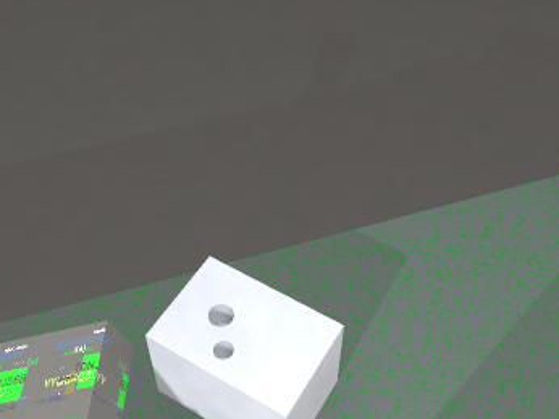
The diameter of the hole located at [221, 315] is 1.4 cm.
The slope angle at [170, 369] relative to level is 90 deg.
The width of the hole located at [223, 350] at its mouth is 1.1 cm.
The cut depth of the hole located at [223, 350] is 1.8 cm.
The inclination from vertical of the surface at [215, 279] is 90 deg.
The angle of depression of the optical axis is 51 deg.
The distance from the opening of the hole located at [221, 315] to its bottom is 2.1 cm.
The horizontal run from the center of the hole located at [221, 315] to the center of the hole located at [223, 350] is 2.1 cm.
